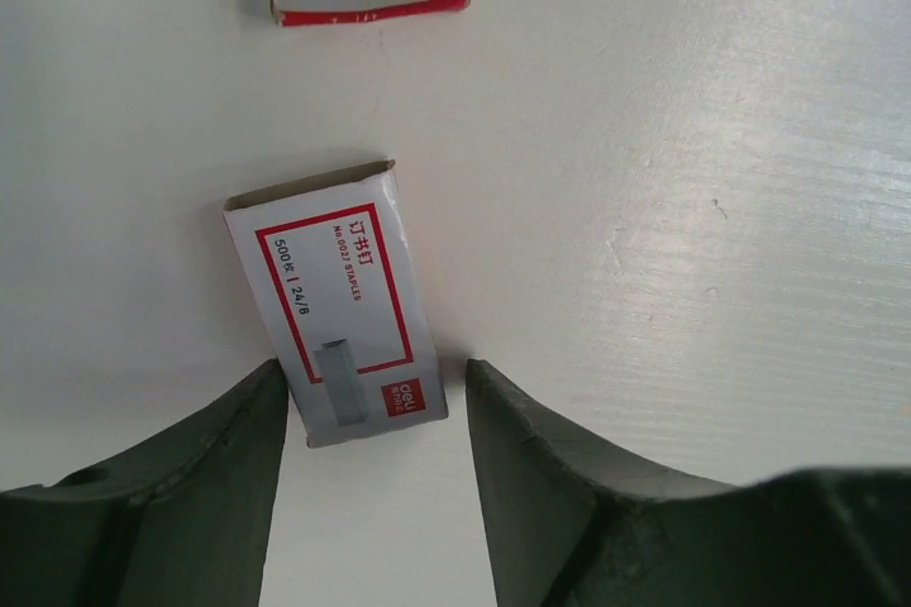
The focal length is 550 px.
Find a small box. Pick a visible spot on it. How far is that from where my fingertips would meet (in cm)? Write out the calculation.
Where the fingertips would meet: pixel (375, 372), depth ≈ 14.9 cm
Small box: pixel (316, 230), depth ≈ 12.1 cm
Ahead = object depth − fingertip depth = 12.1 − 14.9 = -2.8 cm
Right of the fingertips ≈ -1.2 cm
Down from the fingertips ≈ -3.4 cm
Straight-line distance = √(ahead² + right² + down²) = √((-2.8)² + (-1.2)² + (-3.4)²) = 4.6 cm
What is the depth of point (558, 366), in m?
0.152
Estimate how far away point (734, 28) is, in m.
0.112
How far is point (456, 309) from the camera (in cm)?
14.3
